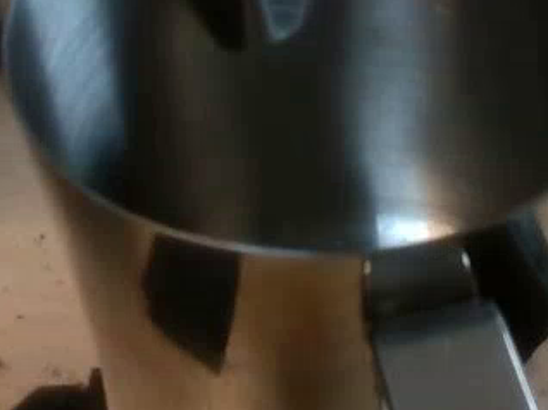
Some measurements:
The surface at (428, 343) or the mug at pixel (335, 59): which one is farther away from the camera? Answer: The mug at pixel (335, 59).
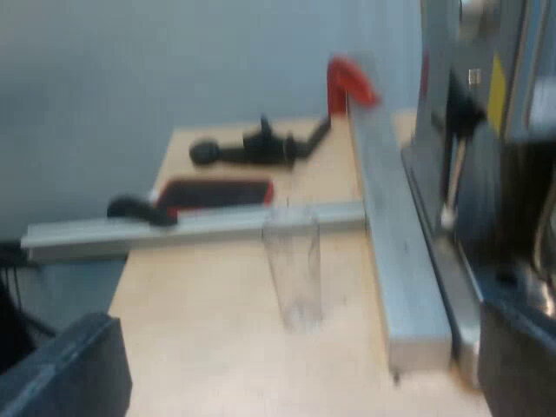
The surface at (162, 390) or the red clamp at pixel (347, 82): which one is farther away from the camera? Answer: The red clamp at pixel (347, 82).
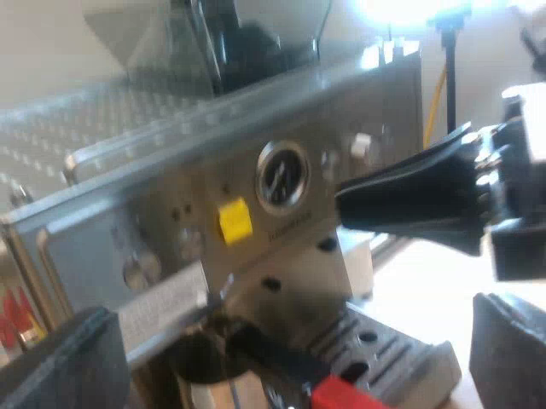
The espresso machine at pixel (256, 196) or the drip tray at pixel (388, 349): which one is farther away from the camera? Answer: The drip tray.
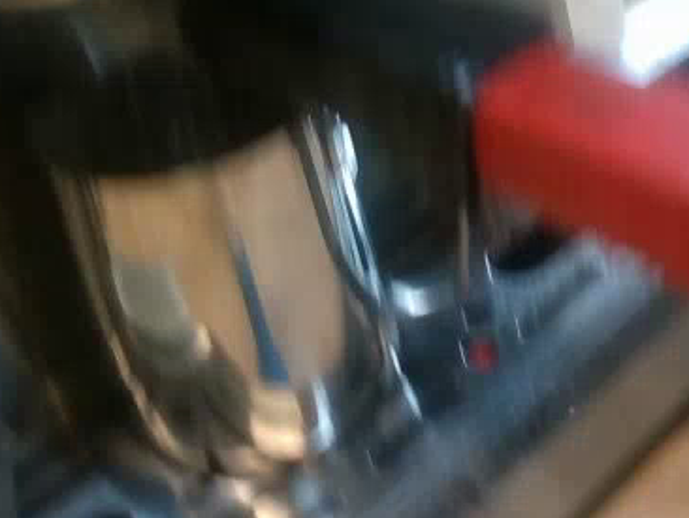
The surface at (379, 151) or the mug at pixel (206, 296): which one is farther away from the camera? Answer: The mug at pixel (206, 296).
